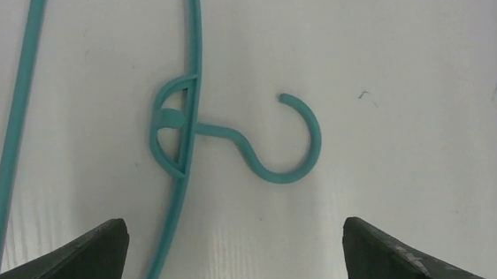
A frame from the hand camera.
The smooth green rod at 13,138, left or right of the fingertips, and how much?
left: 11.7cm

What is the forward (approach-axis) distance from the jaw tips to the smooth green rod at 13,138?
approx. 6.4cm

